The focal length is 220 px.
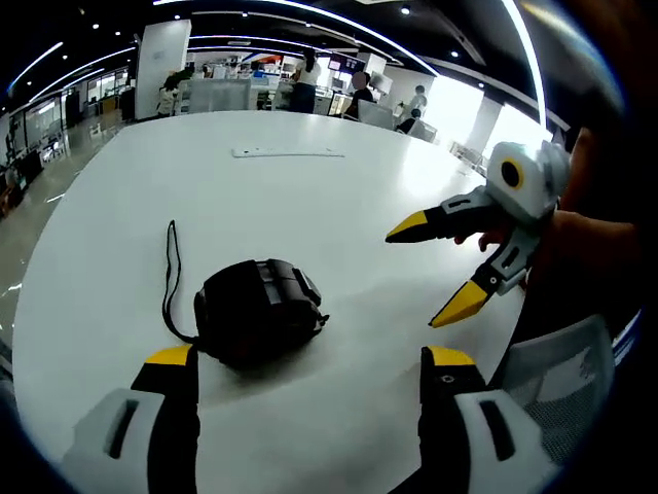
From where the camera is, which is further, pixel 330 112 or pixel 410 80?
pixel 410 80

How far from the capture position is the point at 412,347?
0.201 m

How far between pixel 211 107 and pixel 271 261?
1.575m

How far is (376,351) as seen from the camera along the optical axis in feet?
0.629

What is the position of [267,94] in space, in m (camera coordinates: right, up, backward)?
(-0.855, 2.572, -2.810)

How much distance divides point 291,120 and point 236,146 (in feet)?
1.396

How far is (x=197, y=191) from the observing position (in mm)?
303

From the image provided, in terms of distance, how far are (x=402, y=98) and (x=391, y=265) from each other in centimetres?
590.3

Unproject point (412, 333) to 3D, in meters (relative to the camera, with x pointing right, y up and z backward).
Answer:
(0.104, -0.093, -0.214)

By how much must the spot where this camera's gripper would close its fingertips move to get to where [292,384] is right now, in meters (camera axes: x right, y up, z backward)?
(-0.026, -0.052, -0.039)

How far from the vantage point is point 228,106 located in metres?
1.167

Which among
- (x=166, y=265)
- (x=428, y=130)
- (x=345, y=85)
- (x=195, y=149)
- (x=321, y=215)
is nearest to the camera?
(x=166, y=265)

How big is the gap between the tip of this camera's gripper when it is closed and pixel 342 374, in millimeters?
76

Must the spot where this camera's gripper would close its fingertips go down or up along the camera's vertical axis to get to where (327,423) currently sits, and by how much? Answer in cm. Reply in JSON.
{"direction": "down", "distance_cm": 8.1}

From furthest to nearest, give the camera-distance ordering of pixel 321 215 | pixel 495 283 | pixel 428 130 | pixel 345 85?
pixel 428 130
pixel 345 85
pixel 321 215
pixel 495 283

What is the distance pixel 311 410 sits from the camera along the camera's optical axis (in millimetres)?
141

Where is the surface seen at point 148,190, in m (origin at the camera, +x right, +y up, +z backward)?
(-0.297, 0.104, -0.279)

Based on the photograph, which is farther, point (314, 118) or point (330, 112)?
point (330, 112)

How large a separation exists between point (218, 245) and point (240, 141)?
0.391m

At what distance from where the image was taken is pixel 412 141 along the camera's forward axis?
1233 mm

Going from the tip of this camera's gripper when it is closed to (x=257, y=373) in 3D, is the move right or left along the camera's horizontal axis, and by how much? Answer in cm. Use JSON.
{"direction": "left", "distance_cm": 5.5}

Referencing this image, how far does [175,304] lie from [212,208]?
15.8cm

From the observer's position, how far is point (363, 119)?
1289 mm

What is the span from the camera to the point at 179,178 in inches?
12.60

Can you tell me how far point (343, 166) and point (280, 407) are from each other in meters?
0.504

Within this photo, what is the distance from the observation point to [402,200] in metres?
0.448
